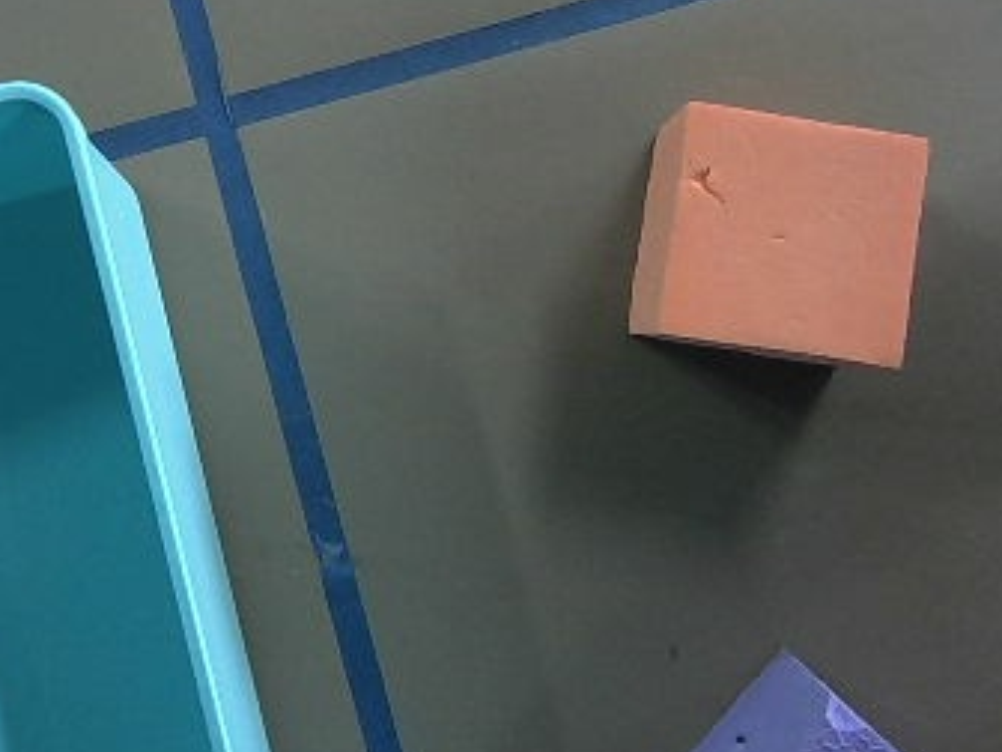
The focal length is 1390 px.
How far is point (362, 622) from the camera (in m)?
0.403
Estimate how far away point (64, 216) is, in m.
0.411
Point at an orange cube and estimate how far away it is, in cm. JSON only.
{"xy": [782, 216], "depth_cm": 35.3}
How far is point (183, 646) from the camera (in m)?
0.402
